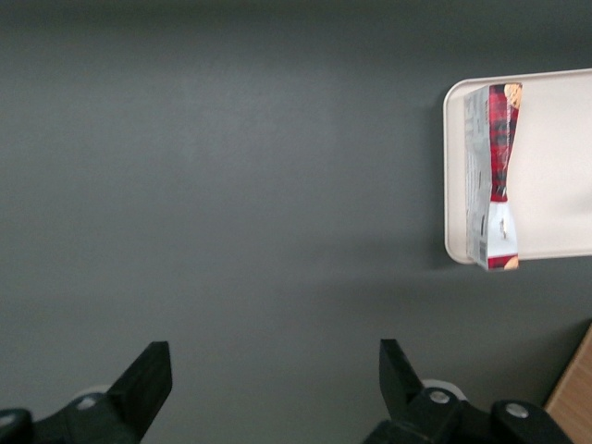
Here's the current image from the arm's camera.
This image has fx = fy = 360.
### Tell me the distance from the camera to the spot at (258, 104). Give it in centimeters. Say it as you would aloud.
Fifty-two centimetres

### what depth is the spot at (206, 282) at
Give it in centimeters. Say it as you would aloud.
Fifty-seven centimetres

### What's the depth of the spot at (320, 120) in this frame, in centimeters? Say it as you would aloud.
Fifty-two centimetres

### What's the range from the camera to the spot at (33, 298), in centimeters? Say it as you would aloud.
Fifty-eight centimetres

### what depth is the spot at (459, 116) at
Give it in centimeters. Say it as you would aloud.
Fifty-one centimetres

